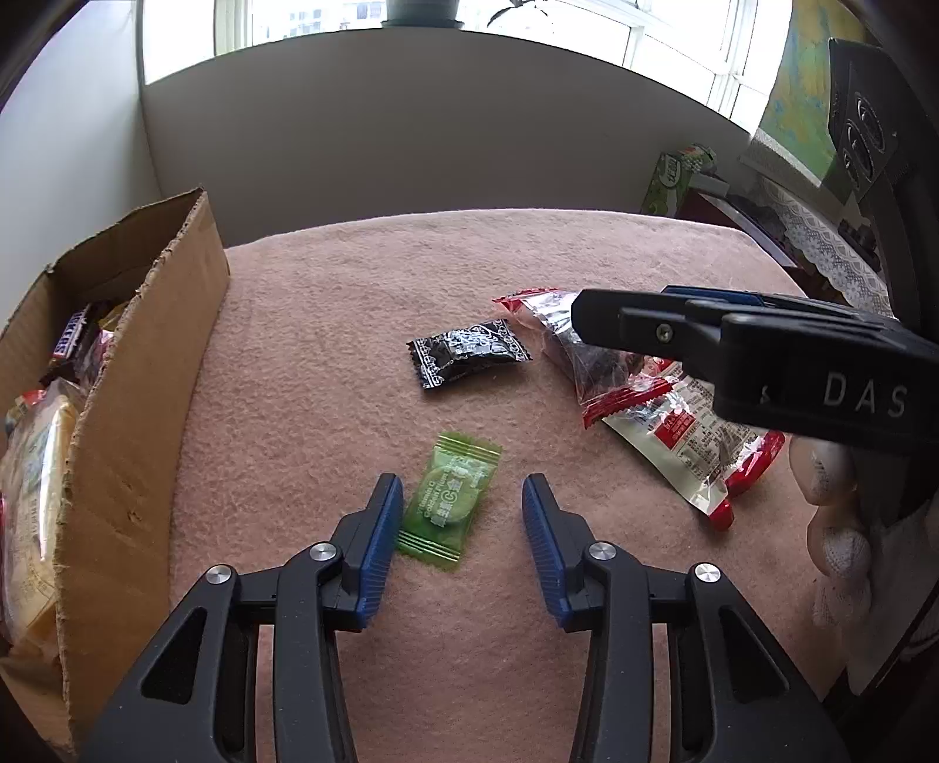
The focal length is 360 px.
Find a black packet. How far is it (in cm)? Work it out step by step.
Location: (468, 361)
Endpoints: (415, 366), (516, 336)
Span in pixels = √((516 − 415)² + (366 − 336)²) = 105 px
Real span ≈ 4.9 cm
Distance = focal length × real span ÷ span in pixels = 360 × 4.9 ÷ 105 = 16.8 cm
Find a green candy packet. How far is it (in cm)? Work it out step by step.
Location: (452, 502)
Endpoints: (417, 486), (475, 510)
Span in pixels = √((475 − 417)² + (510 − 486)²) = 63 px
Real span ≈ 2.1 cm
Distance = focal length × real span ÷ span in pixels = 360 × 2.1 ÷ 63 = 12.0 cm
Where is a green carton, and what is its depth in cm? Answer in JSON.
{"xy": [669, 179], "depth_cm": 67.9}
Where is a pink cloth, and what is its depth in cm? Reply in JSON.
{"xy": [499, 264], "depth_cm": 21.2}
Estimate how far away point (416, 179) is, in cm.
60.1
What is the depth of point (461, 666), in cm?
8.6
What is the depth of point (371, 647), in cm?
8.7
